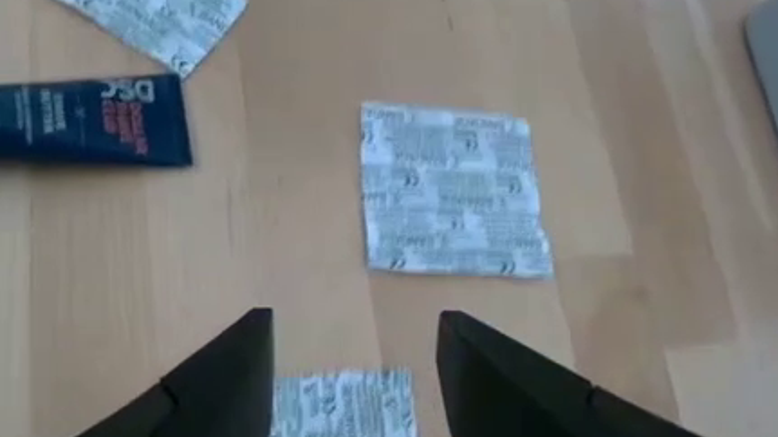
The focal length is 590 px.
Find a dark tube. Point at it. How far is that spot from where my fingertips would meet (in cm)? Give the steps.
Where the fingertips would meet: pixel (364, 337), depth ≈ 10.9 cm
Dark tube: pixel (87, 121), depth ≈ 24.1 cm
Ahead = object depth − fingertip depth = 24.1 − 10.9 = 13.2 cm
Right of the fingertips ≈ -10.1 cm
Down from the fingertips ≈ -6.6 cm
Total distance = √(ahead² + right² + down²) = √(13.2² + (-10.1)² + (-6.6)²) = 17.9 cm
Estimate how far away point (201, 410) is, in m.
0.067
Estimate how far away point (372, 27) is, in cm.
29.9
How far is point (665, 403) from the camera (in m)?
0.271
